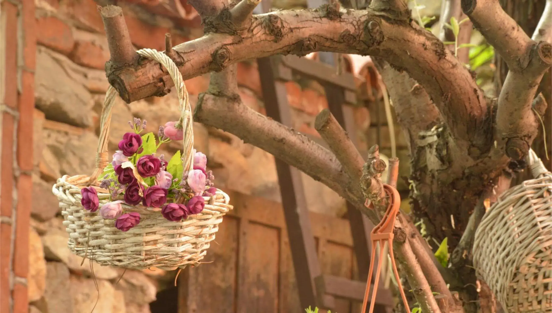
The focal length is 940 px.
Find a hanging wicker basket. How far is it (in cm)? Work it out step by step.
Pixel: (152, 223)
Edge pixels: (130, 268), (161, 54)
Apparent size = √((161 - 130)² + (268 - 54)²) = 216 px
Real size ≈ 33.7 cm
Depth = focal length · real size / apparent size = 940 · 33.7 / 216 = 146.7 cm
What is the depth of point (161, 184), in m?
1.469
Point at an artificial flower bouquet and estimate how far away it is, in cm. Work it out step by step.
Pixel: (150, 179)
Edge pixels: (80, 192), (211, 171)
Apparent size = √((211 - 80)² + (192 - 171)²) = 133 px
Real size ≈ 20.6 cm
Depth = focal length · real size / apparent size = 940 · 20.6 / 133 = 145.6 cm
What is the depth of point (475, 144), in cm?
187.3
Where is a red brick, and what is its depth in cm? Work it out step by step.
Pixel: (23, 224)
Edge pixels: (20, 276), (25, 175)
Apparent size = √((25 - 20)² + (276 - 175)²) = 101 px
Real size ≈ 23.7 cm
Depth = focal length · real size / apparent size = 940 · 23.7 / 101 = 220.6 cm
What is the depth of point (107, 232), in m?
1.451
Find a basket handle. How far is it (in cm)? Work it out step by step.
Pixel: (182, 120)
Edge pixels: (88, 181), (184, 85)
Apparent size = √((184 - 88)² + (181 - 85)²) = 136 px
Real size ≈ 21.2 cm
Depth = focal length · real size / apparent size = 940 · 21.2 / 136 = 146.5 cm
